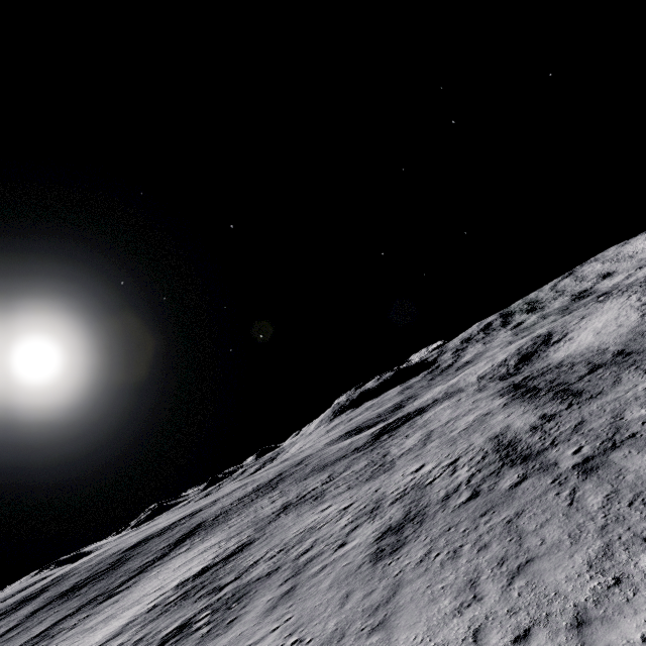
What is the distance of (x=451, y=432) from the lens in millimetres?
27219

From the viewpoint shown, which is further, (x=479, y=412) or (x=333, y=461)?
(x=333, y=461)

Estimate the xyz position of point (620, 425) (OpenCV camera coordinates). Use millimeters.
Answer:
(12805, 4413, 13914)

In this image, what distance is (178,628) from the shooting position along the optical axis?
647 inches

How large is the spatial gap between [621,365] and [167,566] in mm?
43282

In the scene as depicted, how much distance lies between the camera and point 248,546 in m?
25.1

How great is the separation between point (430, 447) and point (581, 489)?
1600cm

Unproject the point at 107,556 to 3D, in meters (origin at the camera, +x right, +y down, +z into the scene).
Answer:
(-34.86, 37.80, 52.25)

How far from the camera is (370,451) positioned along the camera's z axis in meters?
37.6

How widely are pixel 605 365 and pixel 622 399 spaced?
998 cm

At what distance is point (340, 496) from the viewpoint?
1021 inches

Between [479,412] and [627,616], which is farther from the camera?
[479,412]

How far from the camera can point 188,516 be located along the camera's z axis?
5525cm

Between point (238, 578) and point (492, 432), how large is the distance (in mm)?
18492

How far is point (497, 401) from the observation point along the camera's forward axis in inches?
1168

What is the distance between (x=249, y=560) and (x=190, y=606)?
13.2 feet

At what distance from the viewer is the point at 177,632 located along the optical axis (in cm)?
1598

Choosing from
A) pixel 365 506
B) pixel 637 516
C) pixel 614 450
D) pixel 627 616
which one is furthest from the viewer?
pixel 365 506

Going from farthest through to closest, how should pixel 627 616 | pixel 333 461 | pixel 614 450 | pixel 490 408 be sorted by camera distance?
pixel 333 461 → pixel 490 408 → pixel 614 450 → pixel 627 616

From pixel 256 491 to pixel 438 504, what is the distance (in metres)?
40.3

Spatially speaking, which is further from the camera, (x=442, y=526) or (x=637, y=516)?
(x=442, y=526)

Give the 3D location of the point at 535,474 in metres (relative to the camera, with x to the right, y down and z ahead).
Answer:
(8.79, 6.29, 13.37)

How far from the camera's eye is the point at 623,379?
19.7 m
